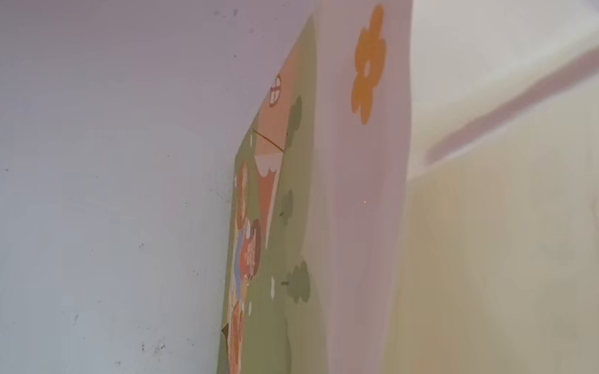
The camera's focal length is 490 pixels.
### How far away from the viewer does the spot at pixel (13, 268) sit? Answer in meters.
0.326 m.

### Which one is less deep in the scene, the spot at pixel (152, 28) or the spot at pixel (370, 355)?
The spot at pixel (370, 355).

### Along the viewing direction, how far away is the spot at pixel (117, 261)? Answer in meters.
0.335 m.

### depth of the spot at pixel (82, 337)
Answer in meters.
0.324 m.

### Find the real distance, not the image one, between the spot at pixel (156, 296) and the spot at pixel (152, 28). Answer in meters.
0.180 m.

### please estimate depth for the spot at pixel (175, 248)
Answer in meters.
0.342 m.

